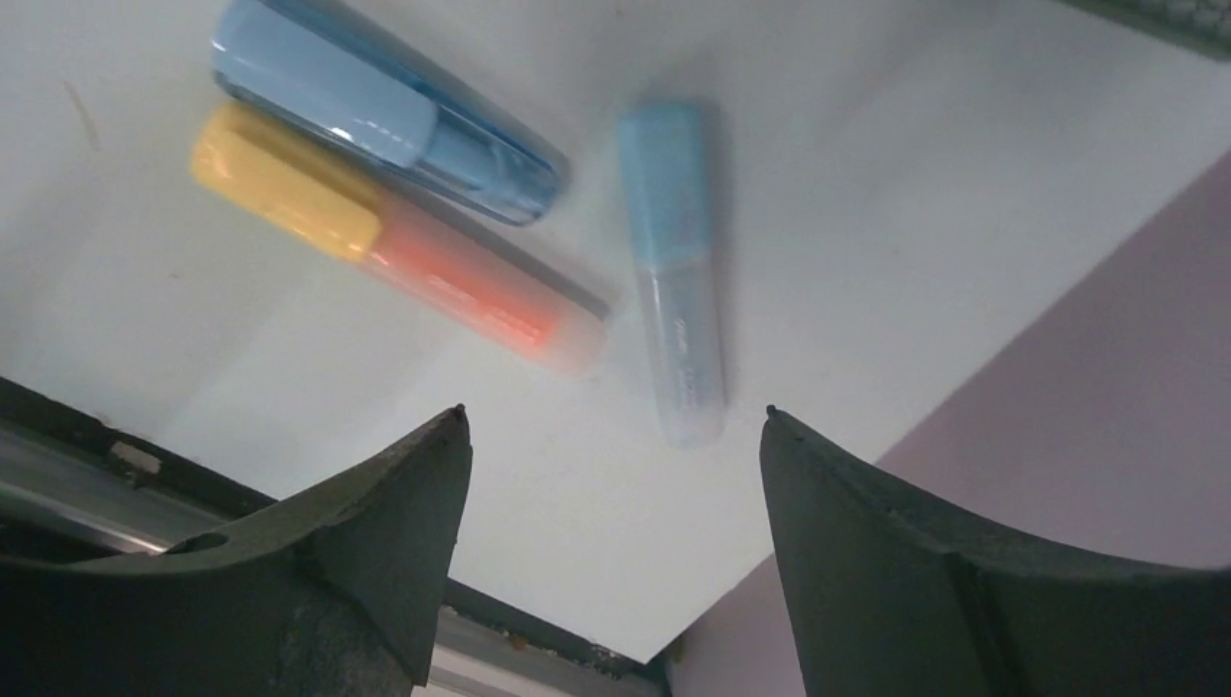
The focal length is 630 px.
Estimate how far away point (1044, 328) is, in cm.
25.9
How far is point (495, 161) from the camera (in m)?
0.165
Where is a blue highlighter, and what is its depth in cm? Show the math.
Pixel: (301, 66)
Edge pixels: (361, 160), (409, 67)
Apparent size = sqrt((409 - 361)^2 + (160 - 67)^2) = 105 px
Physical size: about 2.6 cm
Distance from the camera = focal length * physical size / apparent size = 630 * 2.6 / 105 = 15.6 cm
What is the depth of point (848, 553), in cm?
9.3
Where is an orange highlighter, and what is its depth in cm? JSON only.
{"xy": [259, 163], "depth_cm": 15.0}
